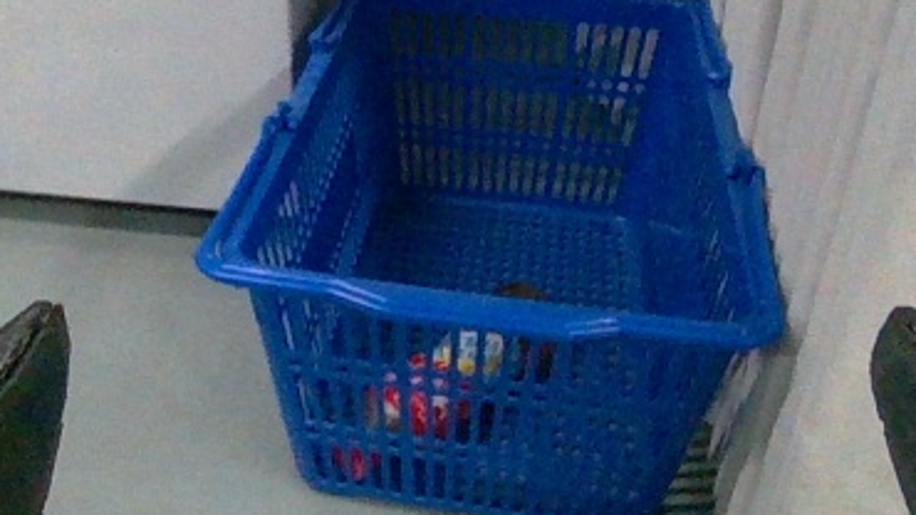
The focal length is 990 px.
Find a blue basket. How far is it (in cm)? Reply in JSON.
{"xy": [493, 221], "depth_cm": 94.2}
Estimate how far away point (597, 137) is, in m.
0.928
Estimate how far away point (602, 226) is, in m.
0.935
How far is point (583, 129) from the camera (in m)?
0.927
